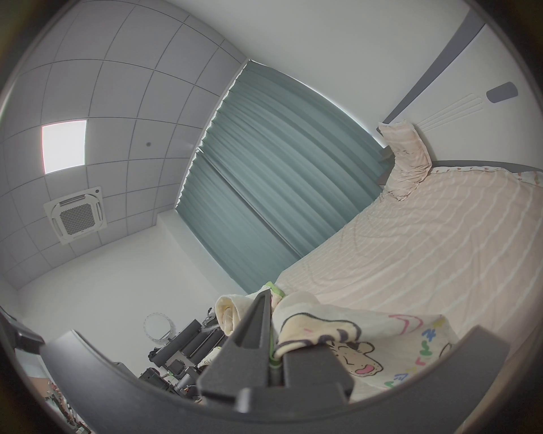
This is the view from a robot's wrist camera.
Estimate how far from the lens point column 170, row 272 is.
approximately 8.0 feet

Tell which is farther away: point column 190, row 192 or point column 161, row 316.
point column 190, row 192

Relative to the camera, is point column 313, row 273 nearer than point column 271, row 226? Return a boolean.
true

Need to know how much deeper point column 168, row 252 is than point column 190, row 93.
approximately 4.1 feet

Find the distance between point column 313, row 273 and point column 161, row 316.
approximately 8.6 feet

